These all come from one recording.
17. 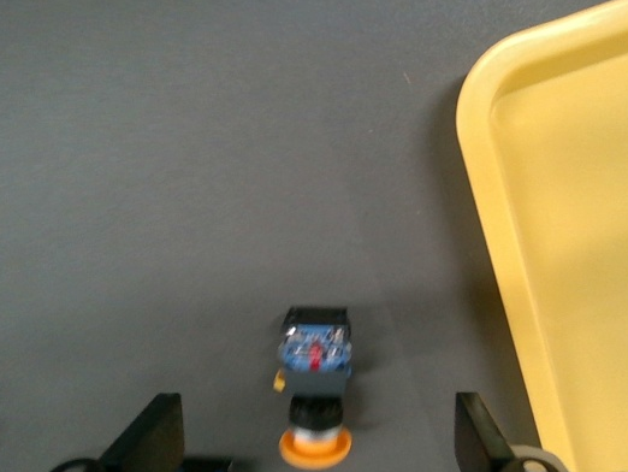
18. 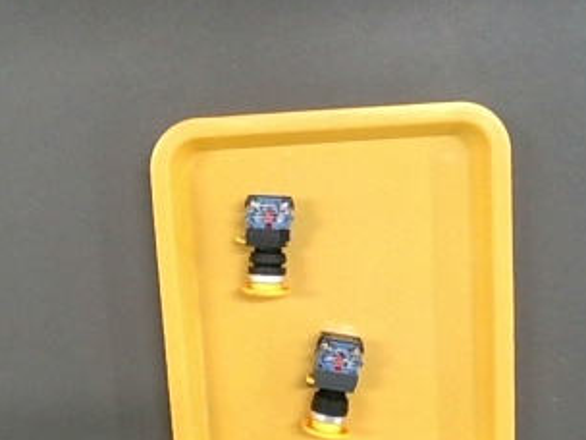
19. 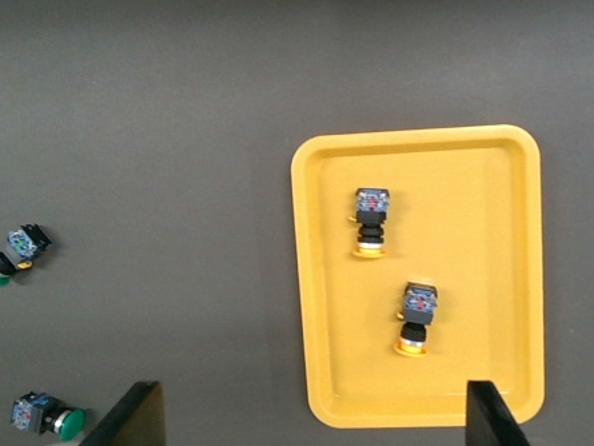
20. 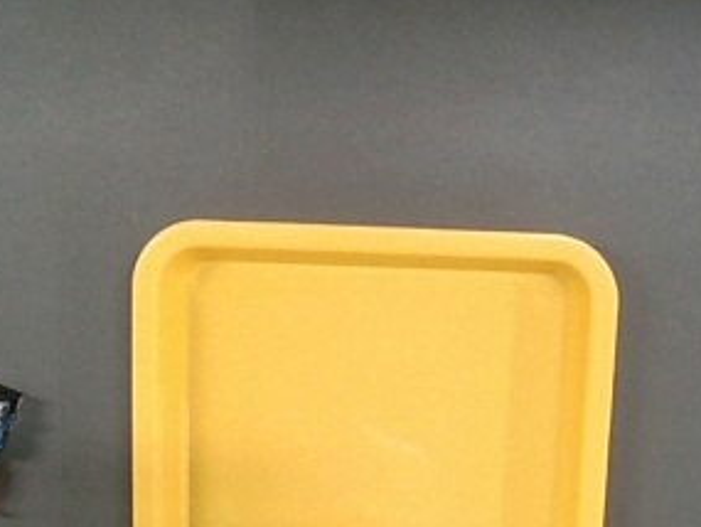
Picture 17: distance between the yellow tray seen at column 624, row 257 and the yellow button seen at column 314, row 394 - 18.3 cm
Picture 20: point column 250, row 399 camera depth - 55.5 cm
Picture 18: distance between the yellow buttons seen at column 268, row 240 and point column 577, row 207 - 24.0 cm
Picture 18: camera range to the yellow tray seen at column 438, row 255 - 59.0 cm
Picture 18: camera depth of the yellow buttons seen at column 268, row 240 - 55.6 cm
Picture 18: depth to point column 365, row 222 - 58.8 cm
